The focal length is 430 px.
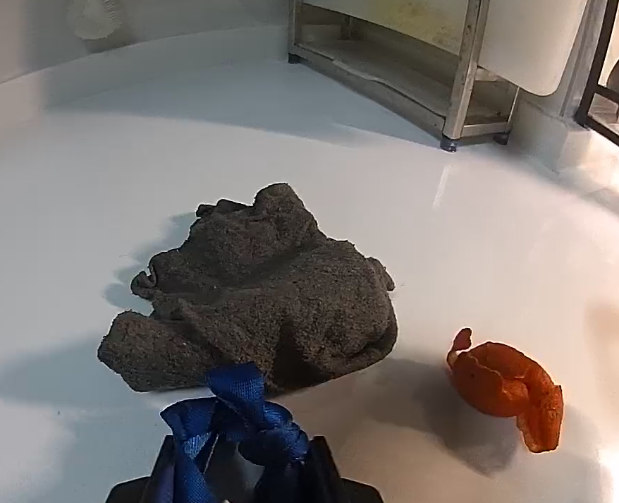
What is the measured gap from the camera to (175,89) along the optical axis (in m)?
0.35

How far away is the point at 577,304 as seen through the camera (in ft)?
0.64

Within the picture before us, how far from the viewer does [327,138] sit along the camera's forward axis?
28.6 cm

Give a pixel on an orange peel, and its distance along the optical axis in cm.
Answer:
(510, 390), 12.8 cm

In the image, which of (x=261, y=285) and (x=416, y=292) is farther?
(x=416, y=292)

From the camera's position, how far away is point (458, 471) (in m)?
0.12

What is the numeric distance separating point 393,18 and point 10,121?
0.33m

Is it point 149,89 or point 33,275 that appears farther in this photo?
point 149,89

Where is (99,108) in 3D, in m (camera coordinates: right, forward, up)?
(-0.167, 0.317, 0.127)

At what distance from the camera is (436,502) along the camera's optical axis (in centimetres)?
11.4

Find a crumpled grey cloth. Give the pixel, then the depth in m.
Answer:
(259,298), 0.124 m

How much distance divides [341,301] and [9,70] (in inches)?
13.92

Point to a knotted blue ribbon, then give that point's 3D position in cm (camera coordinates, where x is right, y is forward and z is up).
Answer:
(238, 432), at (-1.8, 10.2, -4.6)

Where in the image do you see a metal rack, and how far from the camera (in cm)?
[386,9], 30.2 cm

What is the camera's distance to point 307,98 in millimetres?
343

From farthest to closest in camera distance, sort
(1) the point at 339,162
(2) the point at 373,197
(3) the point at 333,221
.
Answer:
(1) the point at 339,162 → (2) the point at 373,197 → (3) the point at 333,221

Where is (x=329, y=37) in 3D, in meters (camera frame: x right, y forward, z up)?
(0.028, 0.416, 0.227)

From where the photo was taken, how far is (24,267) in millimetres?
172

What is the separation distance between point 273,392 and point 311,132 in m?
0.20

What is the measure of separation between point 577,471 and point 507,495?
0.120 feet

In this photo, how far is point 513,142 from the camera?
328 millimetres
